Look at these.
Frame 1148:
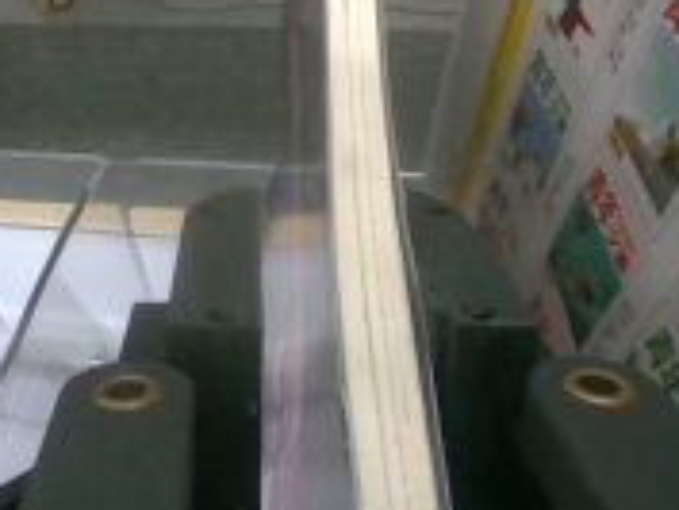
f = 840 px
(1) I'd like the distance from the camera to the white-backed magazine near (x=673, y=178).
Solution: Around 4.9 inches.
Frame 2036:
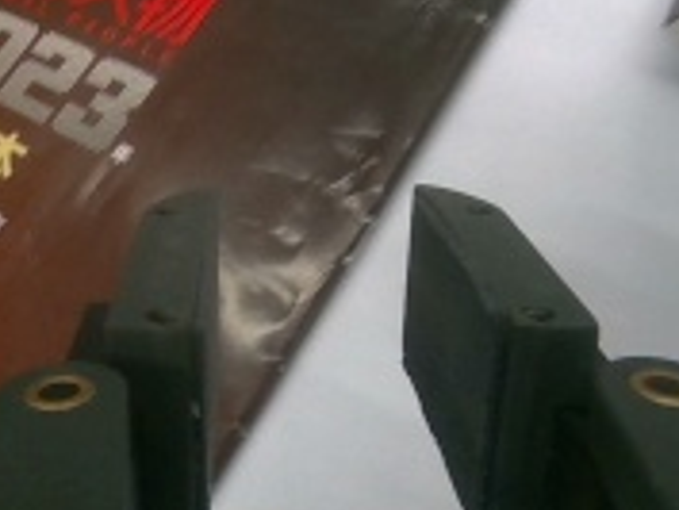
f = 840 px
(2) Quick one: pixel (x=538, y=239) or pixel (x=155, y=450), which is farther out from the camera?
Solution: Farther: pixel (x=538, y=239)
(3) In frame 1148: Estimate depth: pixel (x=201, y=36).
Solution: Pixel (x=201, y=36) sits about 62.2 inches away.
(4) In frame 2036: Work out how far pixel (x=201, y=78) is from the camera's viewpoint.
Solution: Roughly 7.3 inches.
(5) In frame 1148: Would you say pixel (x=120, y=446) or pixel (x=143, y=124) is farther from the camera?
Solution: It's pixel (x=143, y=124).
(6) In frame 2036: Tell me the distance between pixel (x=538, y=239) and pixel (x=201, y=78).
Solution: That's roughly 3.2 inches.
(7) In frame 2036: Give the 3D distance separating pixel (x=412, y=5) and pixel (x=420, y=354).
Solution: About 4.5 inches, straight-line.
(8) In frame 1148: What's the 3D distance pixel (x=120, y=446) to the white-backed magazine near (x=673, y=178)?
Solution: Roughly 3.7 inches in a straight line.
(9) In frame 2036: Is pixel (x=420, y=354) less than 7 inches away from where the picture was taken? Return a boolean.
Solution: true
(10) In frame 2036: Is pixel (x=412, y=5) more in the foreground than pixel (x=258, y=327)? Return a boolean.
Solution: false
